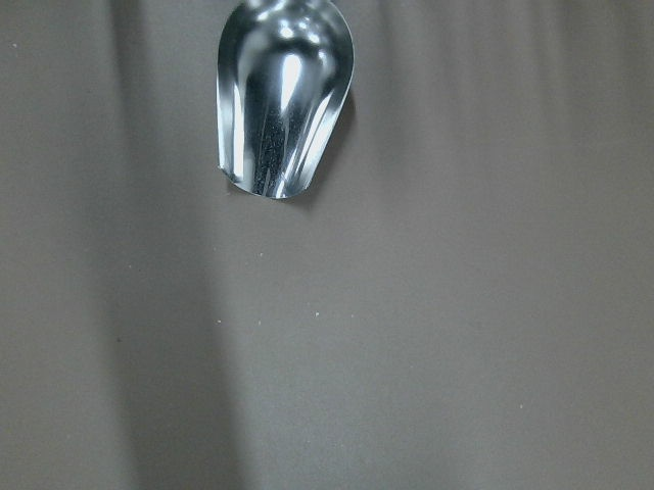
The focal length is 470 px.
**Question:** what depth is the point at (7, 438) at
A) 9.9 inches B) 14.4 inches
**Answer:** B

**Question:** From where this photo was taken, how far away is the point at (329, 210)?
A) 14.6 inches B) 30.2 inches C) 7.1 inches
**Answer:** A

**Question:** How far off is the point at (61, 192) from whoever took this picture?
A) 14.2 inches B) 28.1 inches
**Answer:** A

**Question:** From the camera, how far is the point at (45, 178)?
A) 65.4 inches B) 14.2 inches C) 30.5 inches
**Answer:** B

